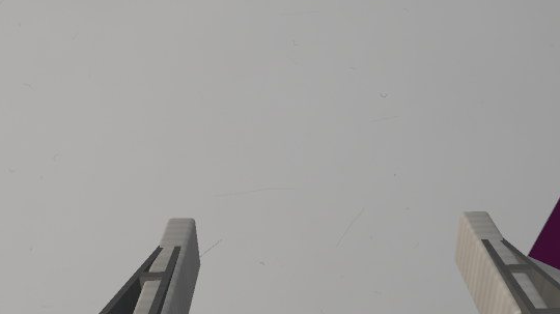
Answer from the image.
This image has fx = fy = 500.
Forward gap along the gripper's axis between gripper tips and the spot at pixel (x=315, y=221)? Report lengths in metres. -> About 0.075 metres, forward only.
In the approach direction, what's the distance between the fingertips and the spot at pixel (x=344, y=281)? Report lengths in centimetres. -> The spot at pixel (x=344, y=281): 6.5 centimetres.
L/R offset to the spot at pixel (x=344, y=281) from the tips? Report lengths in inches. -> For the spot at pixel (x=344, y=281): 0.6 inches right.
